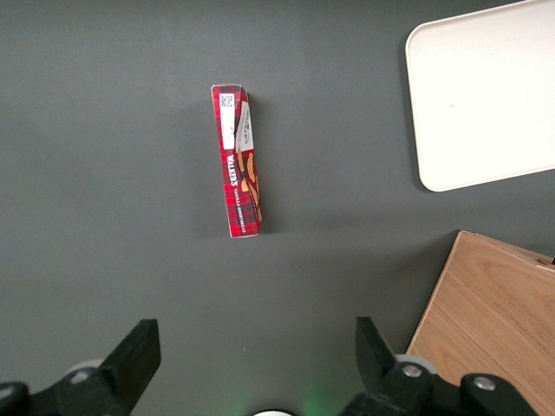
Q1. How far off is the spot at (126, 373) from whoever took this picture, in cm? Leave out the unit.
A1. 11.7

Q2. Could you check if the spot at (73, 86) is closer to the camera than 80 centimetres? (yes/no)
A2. Yes

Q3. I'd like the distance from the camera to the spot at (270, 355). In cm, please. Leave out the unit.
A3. 64.5

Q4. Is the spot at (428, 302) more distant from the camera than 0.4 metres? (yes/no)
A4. Yes

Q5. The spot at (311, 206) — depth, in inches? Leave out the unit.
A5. 22.9

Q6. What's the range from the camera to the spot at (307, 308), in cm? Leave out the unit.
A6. 62.3

